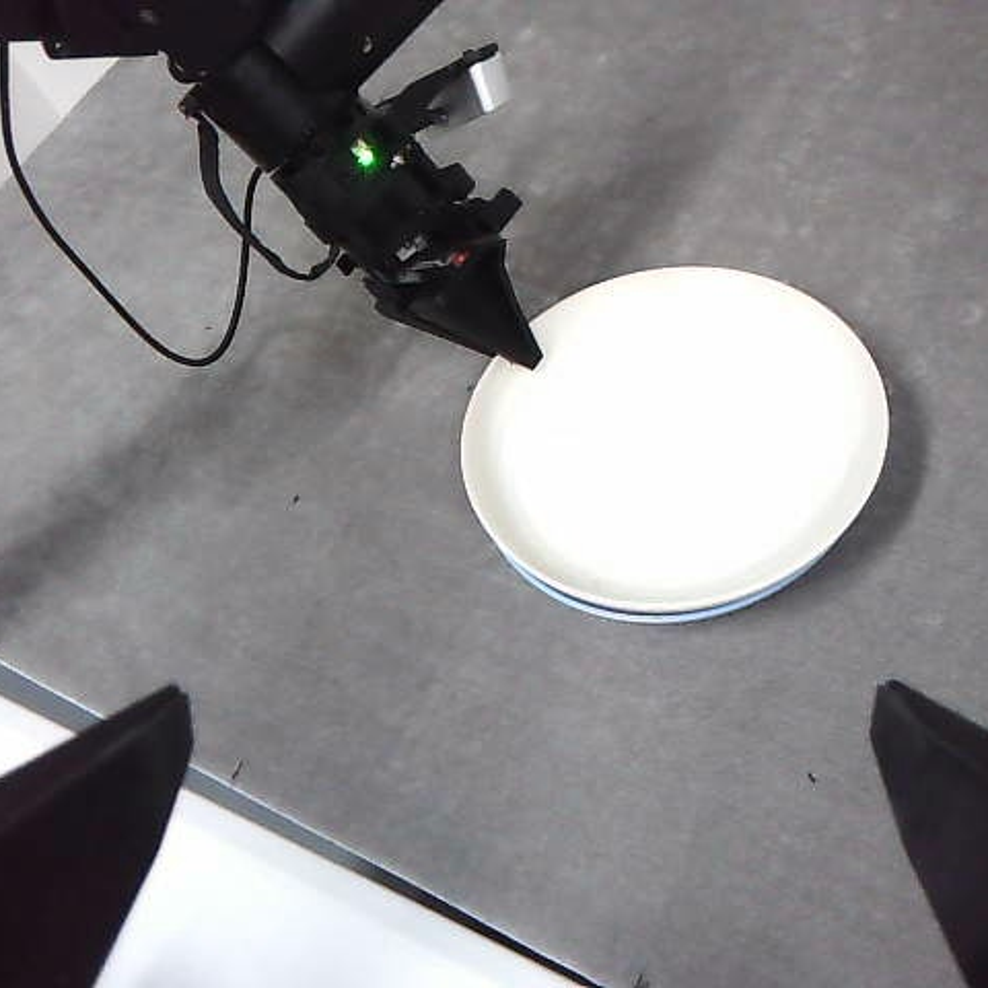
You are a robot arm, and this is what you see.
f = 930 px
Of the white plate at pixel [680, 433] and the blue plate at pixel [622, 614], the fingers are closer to the blue plate.
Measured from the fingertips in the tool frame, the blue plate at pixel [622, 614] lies 4.2 cm right, 13.8 cm down and 27.7 cm forward.
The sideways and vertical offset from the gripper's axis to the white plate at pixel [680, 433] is 7.8 cm right and 7.7 cm down.
